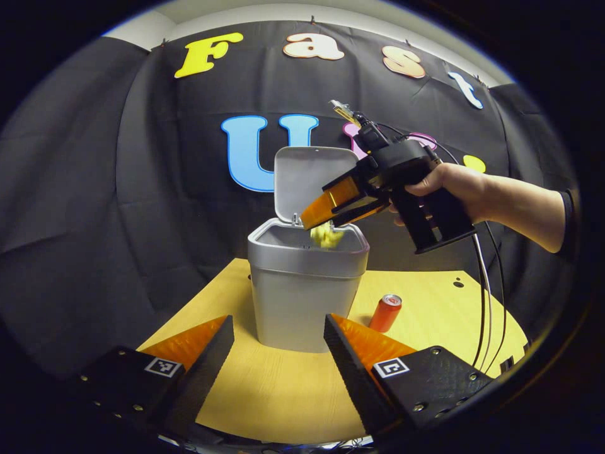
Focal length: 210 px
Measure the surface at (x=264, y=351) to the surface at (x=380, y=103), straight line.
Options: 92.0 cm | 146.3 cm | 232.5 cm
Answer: 92.0 cm
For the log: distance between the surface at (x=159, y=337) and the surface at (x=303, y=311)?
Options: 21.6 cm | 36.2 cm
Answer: 36.2 cm
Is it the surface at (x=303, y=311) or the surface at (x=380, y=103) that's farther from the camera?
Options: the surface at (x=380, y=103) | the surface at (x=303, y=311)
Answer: the surface at (x=380, y=103)
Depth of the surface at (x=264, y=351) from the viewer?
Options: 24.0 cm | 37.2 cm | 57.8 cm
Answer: 37.2 cm
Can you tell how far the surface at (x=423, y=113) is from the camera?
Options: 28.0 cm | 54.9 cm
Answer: 54.9 cm
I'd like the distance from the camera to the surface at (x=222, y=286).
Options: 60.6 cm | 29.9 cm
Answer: 60.6 cm
